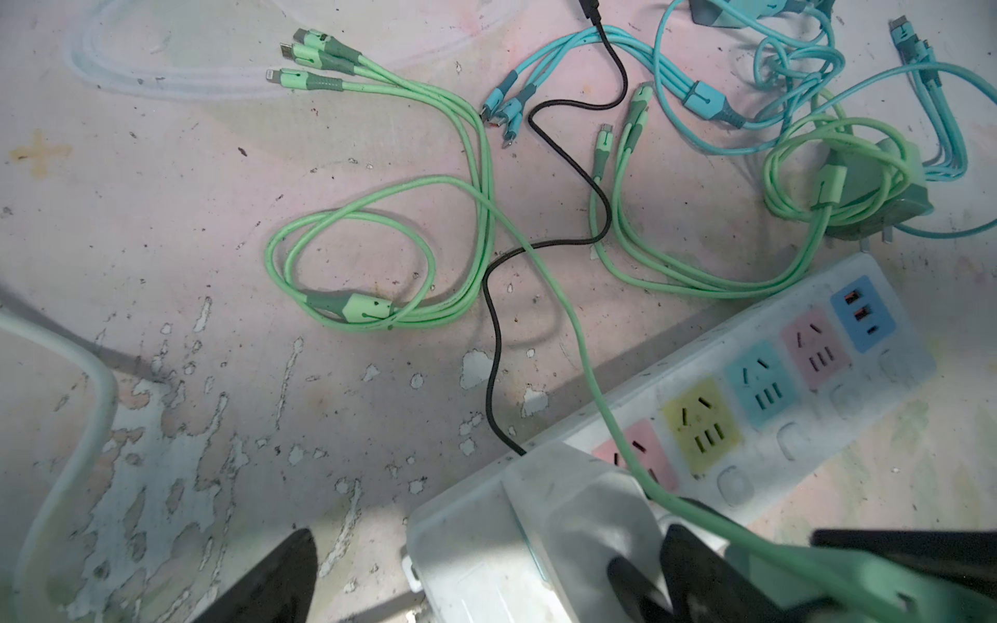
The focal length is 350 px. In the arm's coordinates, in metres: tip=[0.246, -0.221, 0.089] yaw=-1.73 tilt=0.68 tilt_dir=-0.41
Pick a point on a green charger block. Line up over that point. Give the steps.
Green charger block: at (863, 191)
Where the gripper would land: (455, 494)
Error right in the image ≈ 0.239 m
Error up in the image ≈ 0.153 m
Image right, in the arm's axes = (cos(yaw), sin(yaw)) = (cos(-1.73), sin(-1.73)) = (-0.159, -0.987)
Image up, in the arm's axes = (-sin(yaw), cos(yaw)) = (0.987, -0.159)
Move = error right · image right + error up · image up = 0.239 · (-0.159, -0.987) + 0.153 · (0.987, -0.159) = (0.113, -0.260) m
Goal = tip + move = (0.246, -0.221) + (0.113, -0.260) = (0.359, -0.481) m
Length of the move = √(0.113² + (-0.260)²) = 0.283 m
Lined up before the move (within 0.02 m)? 0.283 ≥ 0.02, so no
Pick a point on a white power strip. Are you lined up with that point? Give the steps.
White power strip: at (756, 401)
Where the gripper would land: (455, 494)
Error right in the image ≈ 0.152 m
Error up in the image ≈ 0.038 m
Image right, in the arm's axes = (cos(yaw), sin(yaw)) = (cos(-1.73), sin(-1.73)) = (-0.159, -0.987)
Image up, in the arm's axes = (-sin(yaw), cos(yaw)) = (0.987, -0.159)
Move = error right · image right + error up · image up = 0.152 · (-0.159, -0.987) + 0.038 · (0.987, -0.159) = (0.013, -0.156) m
Goal = tip + move = (0.246, -0.221) + (0.013, -0.156) = (0.259, -0.377) m
Length of the move = √(0.013² + (-0.156)²) = 0.157 m
Lined up (within 0.02 m)? 0.157 ≥ 0.02, so no
